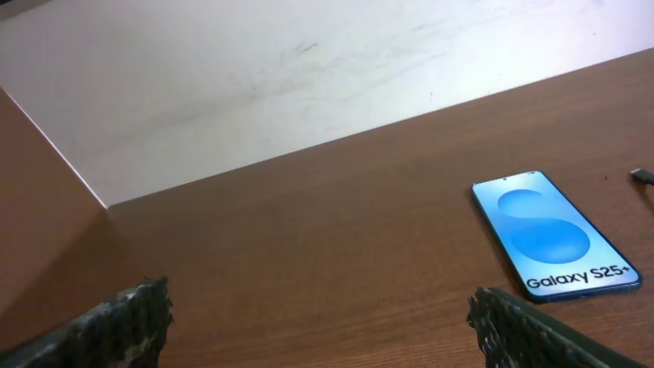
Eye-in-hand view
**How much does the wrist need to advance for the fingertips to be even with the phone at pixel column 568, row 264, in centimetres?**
13.4 centimetres.

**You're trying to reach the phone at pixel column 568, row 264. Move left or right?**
Right.

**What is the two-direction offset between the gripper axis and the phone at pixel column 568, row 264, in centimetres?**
Right by 19.0 centimetres / down by 9.7 centimetres.

